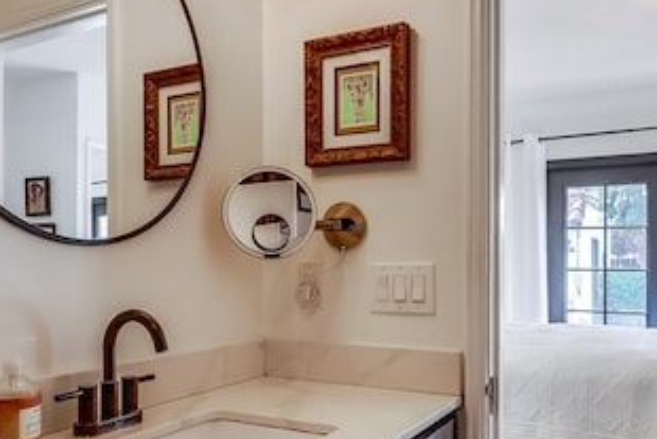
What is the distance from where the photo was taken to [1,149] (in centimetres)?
106

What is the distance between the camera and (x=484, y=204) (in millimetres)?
1419

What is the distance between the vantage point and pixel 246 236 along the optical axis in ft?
5.04

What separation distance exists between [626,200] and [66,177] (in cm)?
448

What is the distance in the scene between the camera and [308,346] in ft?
5.22

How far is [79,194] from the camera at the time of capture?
120 centimetres

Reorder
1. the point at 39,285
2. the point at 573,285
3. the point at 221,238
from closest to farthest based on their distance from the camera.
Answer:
the point at 39,285, the point at 221,238, the point at 573,285

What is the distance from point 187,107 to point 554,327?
8.35 ft

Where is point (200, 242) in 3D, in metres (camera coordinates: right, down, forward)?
(-0.30, 0.06, 1.49)

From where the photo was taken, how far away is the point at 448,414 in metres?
1.31

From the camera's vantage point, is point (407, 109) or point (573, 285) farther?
point (573, 285)

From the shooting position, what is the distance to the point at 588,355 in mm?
2519

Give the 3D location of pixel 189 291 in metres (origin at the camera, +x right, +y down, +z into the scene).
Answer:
(-0.32, 0.17, 1.44)

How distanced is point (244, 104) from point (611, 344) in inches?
79.4

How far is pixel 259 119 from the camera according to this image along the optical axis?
67.5 inches

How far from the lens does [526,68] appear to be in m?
4.16

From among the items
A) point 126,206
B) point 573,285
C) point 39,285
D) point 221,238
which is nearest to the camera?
point 39,285

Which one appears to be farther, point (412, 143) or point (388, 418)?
point (412, 143)

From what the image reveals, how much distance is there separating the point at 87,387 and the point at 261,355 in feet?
1.95

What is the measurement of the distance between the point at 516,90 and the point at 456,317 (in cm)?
350

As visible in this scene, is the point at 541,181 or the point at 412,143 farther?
the point at 541,181

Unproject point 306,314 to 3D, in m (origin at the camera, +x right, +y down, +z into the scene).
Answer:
(-0.06, 0.25, 1.61)

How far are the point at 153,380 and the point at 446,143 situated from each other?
825 millimetres
